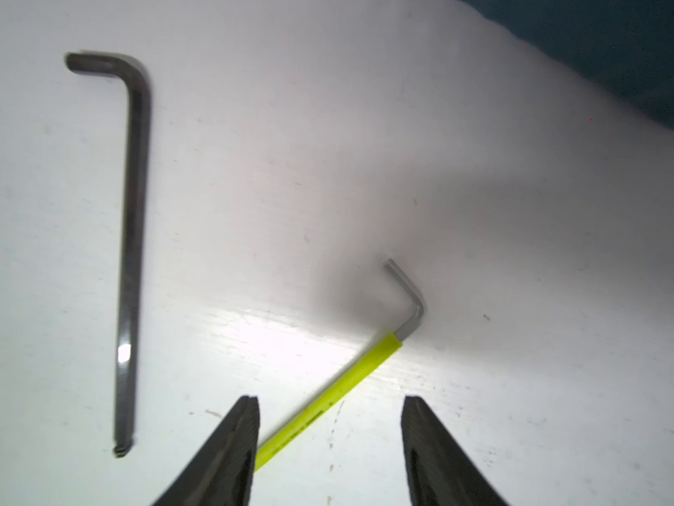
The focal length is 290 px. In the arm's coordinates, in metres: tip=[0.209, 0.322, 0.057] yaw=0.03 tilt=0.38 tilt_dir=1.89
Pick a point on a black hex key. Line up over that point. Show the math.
Black hex key: pixel (133, 242)
Spot straight below the gripper: (336, 344)
Gap right in the picture ≈ -0.107 m
Gap up in the picture ≈ 0.047 m
Picture right, in the arm's axes = (cos(yaw), sin(yaw)) = (cos(0.03), sin(0.03)) = (1.000, 0.030)
Picture up, in the arm's axes = (-sin(yaw), cos(yaw)) = (-0.030, 1.000)
Move = gap right * picture right + gap up * picture up = -0.107 * (1.000, 0.030) + 0.047 * (-0.030, 1.000) = (-0.108, 0.044) m
Goal = tip + move = (0.209, 0.322) + (-0.108, 0.044) = (0.101, 0.366) m
Distance to move = sqrt((-0.108)^2 + 0.044^2) = 0.117 m
Lined up before the move (within 0.02 m)? 0.117 >= 0.02, so no
